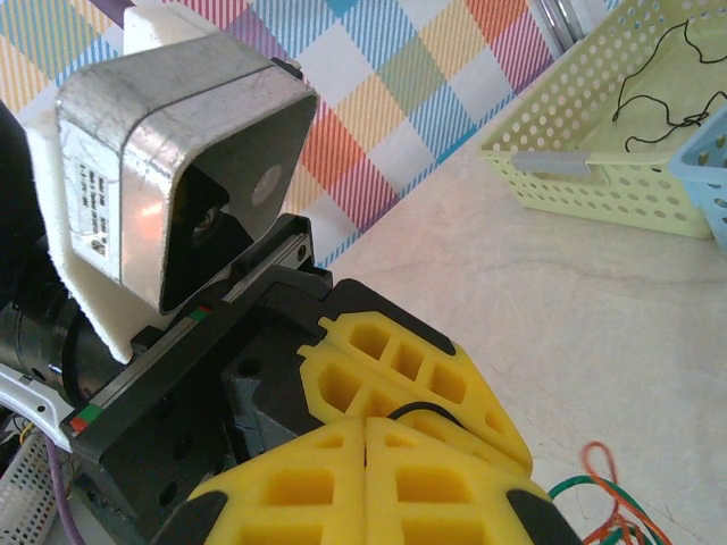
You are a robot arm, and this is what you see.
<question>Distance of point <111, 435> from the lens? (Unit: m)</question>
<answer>0.090</answer>
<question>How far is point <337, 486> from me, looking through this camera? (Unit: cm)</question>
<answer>6.5</answer>
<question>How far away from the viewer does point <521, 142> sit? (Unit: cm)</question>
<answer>45.2</answer>
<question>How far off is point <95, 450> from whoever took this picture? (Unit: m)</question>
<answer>0.088</answer>
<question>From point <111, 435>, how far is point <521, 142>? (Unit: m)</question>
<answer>0.454</answer>
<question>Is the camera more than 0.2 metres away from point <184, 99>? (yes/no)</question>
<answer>no</answer>
